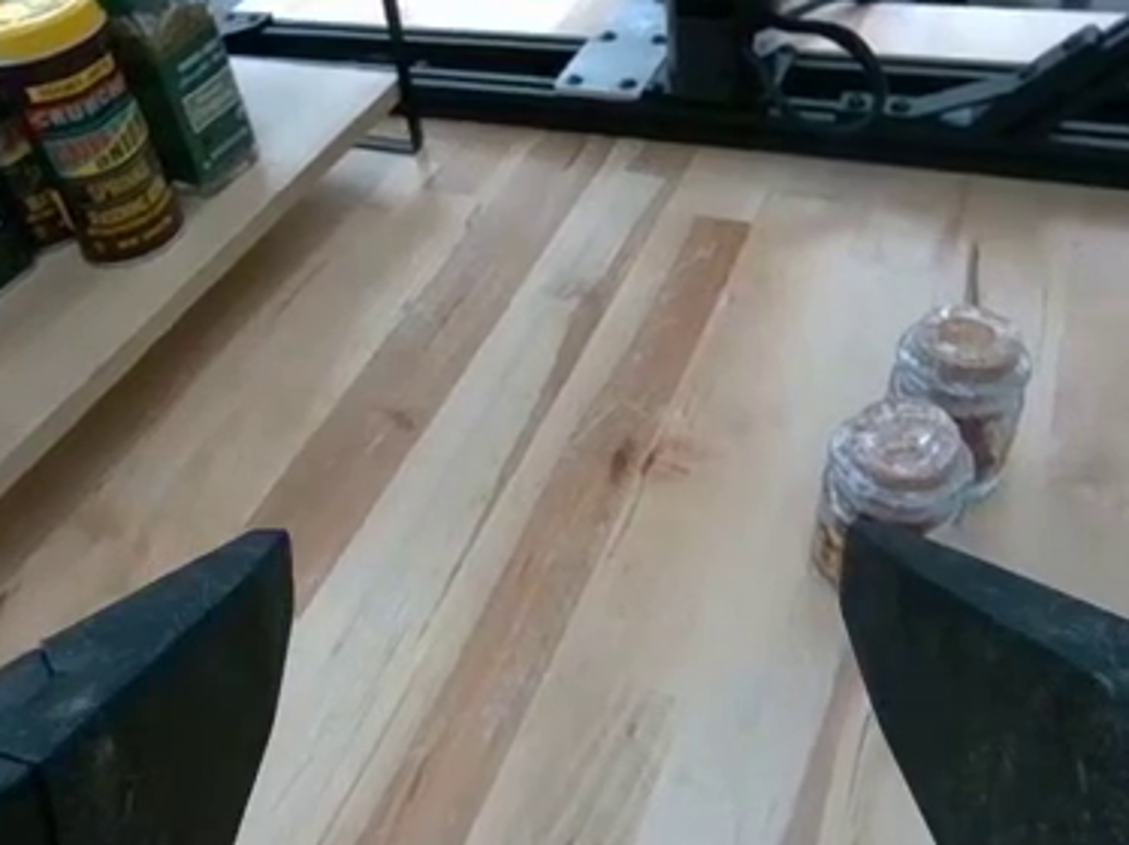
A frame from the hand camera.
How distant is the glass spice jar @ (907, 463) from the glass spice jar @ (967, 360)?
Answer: roughly 1.9 inches
